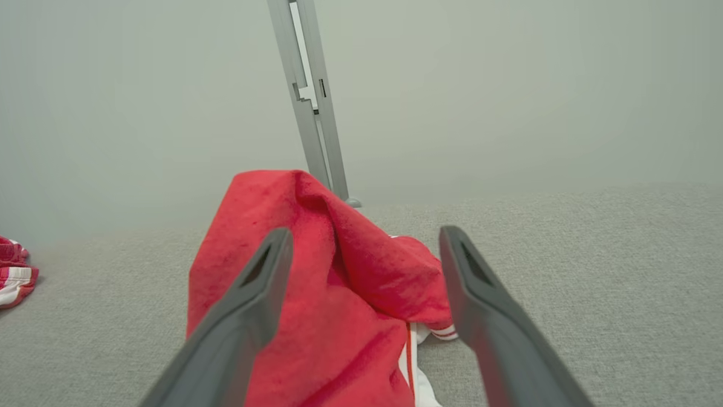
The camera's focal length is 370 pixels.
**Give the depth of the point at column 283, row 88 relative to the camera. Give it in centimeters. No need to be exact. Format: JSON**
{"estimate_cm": 73}

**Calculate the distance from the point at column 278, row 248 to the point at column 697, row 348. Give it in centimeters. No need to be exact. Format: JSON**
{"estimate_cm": 28}

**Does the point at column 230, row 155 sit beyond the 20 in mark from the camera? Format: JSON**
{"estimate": true}

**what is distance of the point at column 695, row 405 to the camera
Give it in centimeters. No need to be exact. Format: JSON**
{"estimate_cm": 20}

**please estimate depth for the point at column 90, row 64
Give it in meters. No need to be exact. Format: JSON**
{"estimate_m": 0.74}

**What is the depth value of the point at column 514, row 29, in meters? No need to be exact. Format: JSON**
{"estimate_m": 0.64}

